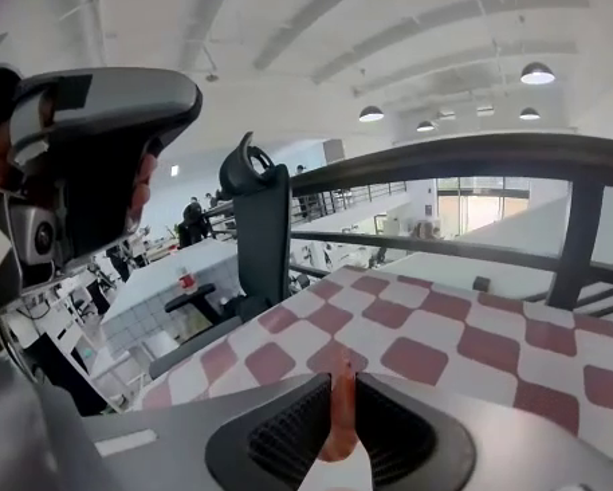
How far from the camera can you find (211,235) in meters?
2.27

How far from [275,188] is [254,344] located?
394 mm

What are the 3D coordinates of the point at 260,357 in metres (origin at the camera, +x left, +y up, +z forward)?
(0.081, -0.182, 0.308)

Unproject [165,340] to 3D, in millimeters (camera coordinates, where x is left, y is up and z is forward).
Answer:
(632, -387, 768)

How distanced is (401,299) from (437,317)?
0.271 ft

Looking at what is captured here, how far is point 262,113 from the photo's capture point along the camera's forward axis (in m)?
3.90

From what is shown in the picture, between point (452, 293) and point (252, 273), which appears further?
point (252, 273)

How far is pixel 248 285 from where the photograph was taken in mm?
814

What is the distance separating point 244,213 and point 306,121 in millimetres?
4489

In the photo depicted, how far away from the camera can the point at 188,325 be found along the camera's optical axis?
2.916ft

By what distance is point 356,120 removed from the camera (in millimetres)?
4902

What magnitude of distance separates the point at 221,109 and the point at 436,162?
14.579ft

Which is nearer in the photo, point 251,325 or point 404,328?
point 404,328

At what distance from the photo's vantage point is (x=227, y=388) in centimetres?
26.0

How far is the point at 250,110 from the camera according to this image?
12.402ft

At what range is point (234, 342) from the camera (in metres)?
0.36

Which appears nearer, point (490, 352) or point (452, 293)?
point (490, 352)
